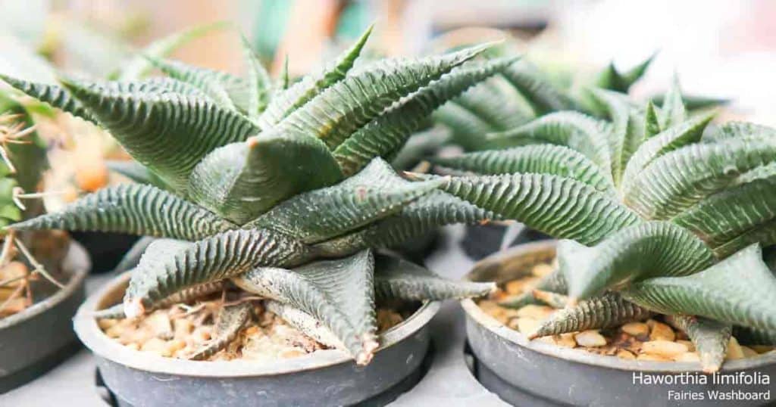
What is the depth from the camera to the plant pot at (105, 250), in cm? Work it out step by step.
Opposite edges: (70, 234), (140, 237)
Actual span across the line of sight ≈ 2.0 cm
Apparent span = √((140 − 70)² + (237 − 234)²) = 70 px
Focal length ≈ 1130 px
Depth = focal length × actual span ÷ apparent span = 1130 × 2.0 ÷ 70 = 32.3 cm
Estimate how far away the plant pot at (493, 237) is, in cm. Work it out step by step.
Opposite edges: (460, 245), (550, 236)
Actual span across the line of sight ≈ 2.6 cm
Apparent span = √((550 − 460)² + (245 − 236)²) = 90 px
Depth = focal length × actual span ÷ apparent span = 1130 × 2.6 ÷ 90 = 32.6 cm
